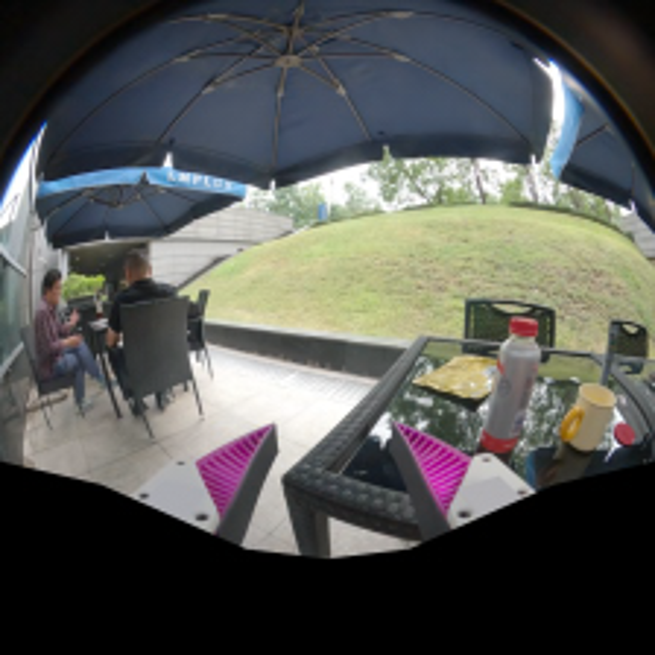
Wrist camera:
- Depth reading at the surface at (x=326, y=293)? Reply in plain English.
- The z-distance from the camera to the surface at (x=326, y=293) is 4.01 m.
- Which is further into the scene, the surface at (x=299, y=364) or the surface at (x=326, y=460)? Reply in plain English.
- Of the pair the surface at (x=299, y=364) and the surface at (x=326, y=460), the one farther out is the surface at (x=299, y=364).
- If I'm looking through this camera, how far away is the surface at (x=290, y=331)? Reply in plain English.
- From the look of it, the surface at (x=290, y=331) is 2.78 m from the camera.
